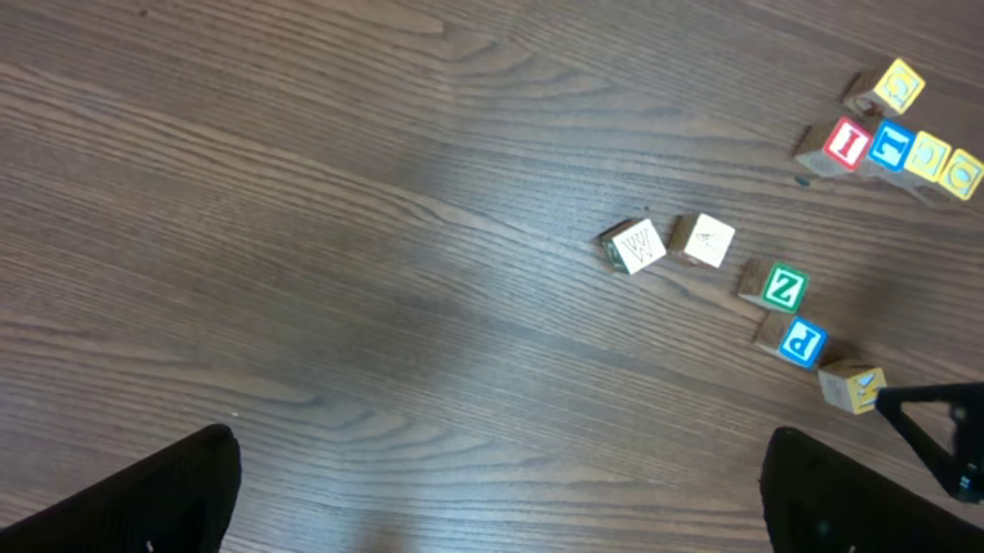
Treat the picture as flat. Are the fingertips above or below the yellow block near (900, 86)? below
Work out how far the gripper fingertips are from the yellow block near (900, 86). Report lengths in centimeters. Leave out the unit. 43.1
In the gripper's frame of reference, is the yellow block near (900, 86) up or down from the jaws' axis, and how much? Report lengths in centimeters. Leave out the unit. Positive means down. -3.9
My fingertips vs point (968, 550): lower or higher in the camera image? higher
